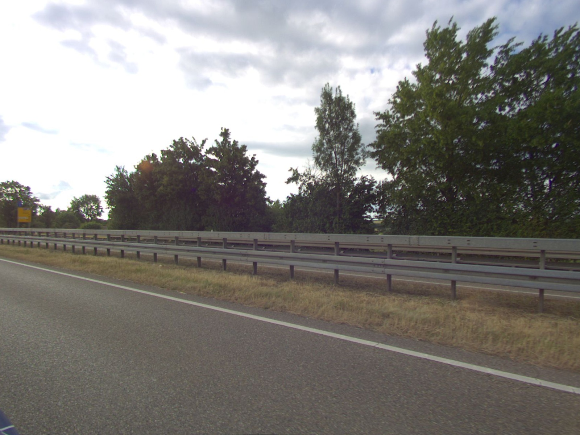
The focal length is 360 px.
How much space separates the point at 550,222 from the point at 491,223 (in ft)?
7.32

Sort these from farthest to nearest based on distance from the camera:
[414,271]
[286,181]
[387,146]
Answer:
[286,181]
[387,146]
[414,271]

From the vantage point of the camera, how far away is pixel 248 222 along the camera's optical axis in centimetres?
2804

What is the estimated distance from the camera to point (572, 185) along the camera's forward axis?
16.0m

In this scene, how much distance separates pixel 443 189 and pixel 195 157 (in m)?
21.4

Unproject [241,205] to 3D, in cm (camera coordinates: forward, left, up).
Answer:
(2803, 381, 89)

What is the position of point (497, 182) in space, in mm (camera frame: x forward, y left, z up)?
(18487, -10119, 1690)

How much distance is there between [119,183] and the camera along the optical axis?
1470 inches

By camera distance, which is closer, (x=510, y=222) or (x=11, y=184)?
(x=510, y=222)

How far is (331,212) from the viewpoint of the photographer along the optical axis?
22.4 m

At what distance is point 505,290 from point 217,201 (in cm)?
2475

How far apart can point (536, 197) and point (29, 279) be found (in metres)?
19.9

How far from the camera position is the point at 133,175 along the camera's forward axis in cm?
3570

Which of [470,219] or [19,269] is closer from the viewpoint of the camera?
[19,269]

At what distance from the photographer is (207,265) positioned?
1248cm

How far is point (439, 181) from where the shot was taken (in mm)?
18922

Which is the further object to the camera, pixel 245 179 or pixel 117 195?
pixel 117 195

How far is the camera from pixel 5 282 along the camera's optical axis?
340 inches

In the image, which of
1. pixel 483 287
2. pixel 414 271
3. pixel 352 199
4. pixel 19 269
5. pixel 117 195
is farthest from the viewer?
pixel 117 195

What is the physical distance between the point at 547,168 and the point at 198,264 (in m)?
14.8

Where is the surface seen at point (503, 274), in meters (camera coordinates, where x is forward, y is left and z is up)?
(6.50, -3.65, -0.96)

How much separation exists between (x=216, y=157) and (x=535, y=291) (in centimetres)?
2499

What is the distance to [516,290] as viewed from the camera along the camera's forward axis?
7.67 meters
